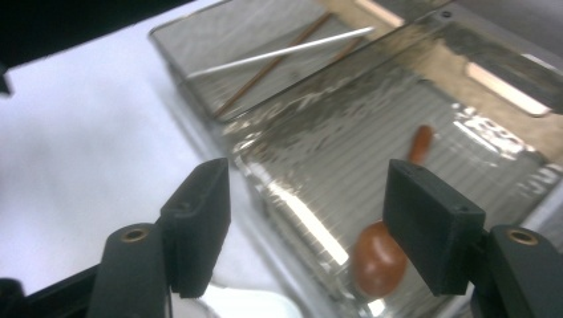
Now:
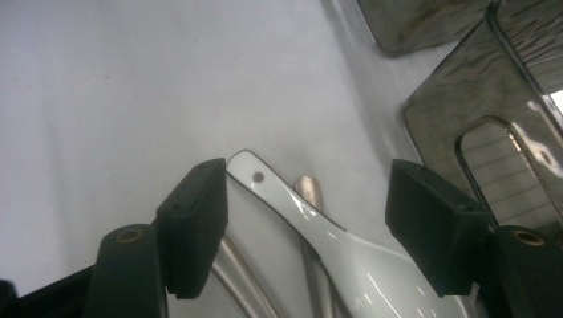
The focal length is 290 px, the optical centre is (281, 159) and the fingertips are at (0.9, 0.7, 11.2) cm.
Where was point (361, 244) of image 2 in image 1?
[237, 293]
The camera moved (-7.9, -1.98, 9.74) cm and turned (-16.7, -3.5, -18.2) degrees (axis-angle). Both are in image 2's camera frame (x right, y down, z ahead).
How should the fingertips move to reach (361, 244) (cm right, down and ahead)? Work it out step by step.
Match in image 1: (237, 293)
Lens distortion: small
Without the rotation = (237, 293) rotated by (16.7, 3.5, 18.2) degrees = (234, 185)
Shift in x = 234 − 361 = -127 px
Pixels from centre = 234 − 281 = -47 px
Depth = (focal length × move right − pixels from centre × move ahead) / shift = (290 × (-7.9) − (-47) × 9.74) / (-127) = (-2291 − (-457.78)) / (-127) = -1833.22 / (-127) = 14.4 cm
Right of the camera = (x − centre x) × depth / focal length = (361 − 281) × 14.4 / 290 = 4.0 cm
Down from the camera = (y − centre y) × depth / focal length = (244 − 159) × 14.4 / 290 = 4.2 cm
Offset = (right, down, depth) − fingertips = (4.0, 4.2, 14.4) − (0.9, 0.7, 11.2) = (3.1, 3.5, 3.2) cm
If I closed now, would that point be between the fingertips? no
